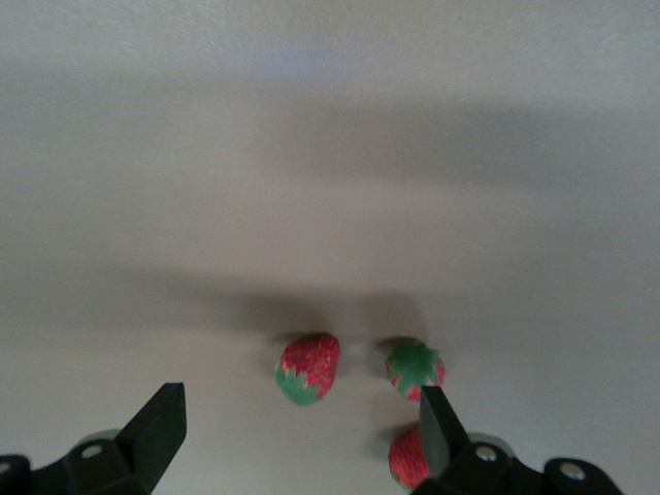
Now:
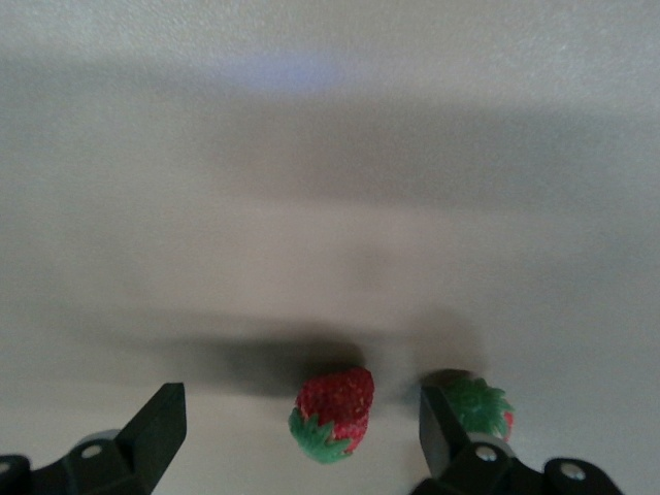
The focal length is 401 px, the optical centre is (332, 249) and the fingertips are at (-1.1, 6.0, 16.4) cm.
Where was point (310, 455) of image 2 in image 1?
[289, 398]
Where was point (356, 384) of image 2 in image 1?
[325, 347]
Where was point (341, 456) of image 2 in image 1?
[313, 399]
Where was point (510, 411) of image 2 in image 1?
[443, 366]
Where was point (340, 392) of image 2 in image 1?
[312, 352]
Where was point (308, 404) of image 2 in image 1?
[288, 362]
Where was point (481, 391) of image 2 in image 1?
[420, 350]
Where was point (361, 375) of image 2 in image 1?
[329, 341]
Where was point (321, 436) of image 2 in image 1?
[297, 384]
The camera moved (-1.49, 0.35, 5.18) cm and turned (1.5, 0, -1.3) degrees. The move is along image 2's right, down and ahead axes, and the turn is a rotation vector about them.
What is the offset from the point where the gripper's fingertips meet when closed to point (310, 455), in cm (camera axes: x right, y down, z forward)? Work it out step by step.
In image 1: (289, 398)
Lens distortion: small
Corrected for the turn = (289, 398) rotated by (-1.5, 0, 1.3) degrees = (285, 409)
Disparity in y = 409 - 455 = -46 px
Pixels from centre = 409 - 249 = 160 px
Depth = (focal length · move down - pixels from centre · move ahead) / disparity = (401 · 0.35 - 160 · 5.18) / (-46) = (140.35 - 828.8) / (-46) = -688.45 / (-46) = 15.0 cm
Right of the camera = (x - centre x) · depth / focal length = (310 - 332) · 15.0 / 401 = -0.8 cm
Down from the camera = (y - centre y) · depth / focal length = (455 - 249) · 15.0 / 401 = 7.7 cm
Offset = (right, down, depth) - fingertips = (-0.8, 7.7, 15.0) - (-1.1, 6.0, 16.4) = (0.3, 1.7, -1.4) cm
If I closed now, would that point be between the fingertips? maybe
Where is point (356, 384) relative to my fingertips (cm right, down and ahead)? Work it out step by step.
In image 1: (325, 347)
Lens distortion: small
Corrected for the turn = (325, 347) rotated by (-1.5, 0, 1.3) degrees = (323, 358)
Disparity in x = 323 - 356 = -33 px
Pixels from centre = 323 - 332 = -9 px
Depth = (focal length · move right - pixels from centre · move ahead) / disparity = (401 · (-1.49) - (-9) · 5.18) / (-33) = (-597.49 - (-46.62)) / (-33) = -550.87 / (-33) = 16.7 cm
Right of the camera = (x - centre x) · depth / focal length = (356 - 332) · 16.7 / 401 = 1.0 cm
Down from the camera = (y - centre y) · depth / focal length = (384 - 249) · 16.7 / 401 = 5.6 cm
Offset = (right, down, depth) - fingertips = (1.0, 5.6, 16.7) - (-1.1, 6.0, 16.4) = (2.1, -0.4, 0.3) cm
If I closed now, would that point be between the fingertips? maybe
